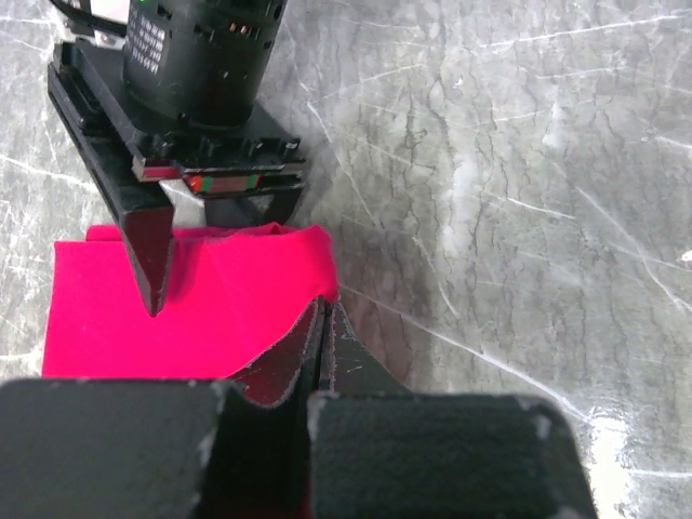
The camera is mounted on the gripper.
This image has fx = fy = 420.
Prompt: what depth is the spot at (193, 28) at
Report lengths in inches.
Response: 6.0

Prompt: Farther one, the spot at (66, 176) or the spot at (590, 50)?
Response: spot at (66, 176)

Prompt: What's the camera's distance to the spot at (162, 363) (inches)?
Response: 9.3

